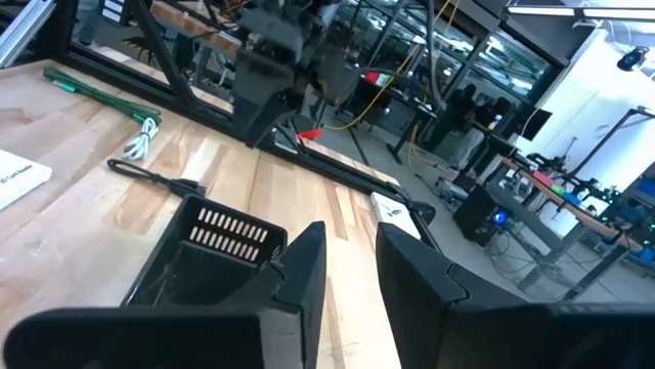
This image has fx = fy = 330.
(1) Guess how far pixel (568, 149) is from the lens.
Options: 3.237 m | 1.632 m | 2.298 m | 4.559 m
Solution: 4.559 m
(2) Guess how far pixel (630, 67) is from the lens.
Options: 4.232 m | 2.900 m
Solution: 4.232 m
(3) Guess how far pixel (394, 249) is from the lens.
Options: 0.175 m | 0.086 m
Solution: 0.086 m
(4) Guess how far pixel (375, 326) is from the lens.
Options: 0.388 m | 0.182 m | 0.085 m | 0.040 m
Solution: 0.388 m
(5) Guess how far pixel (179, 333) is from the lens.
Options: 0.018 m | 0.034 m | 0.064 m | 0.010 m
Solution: 0.034 m
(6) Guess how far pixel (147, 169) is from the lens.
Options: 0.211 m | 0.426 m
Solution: 0.426 m
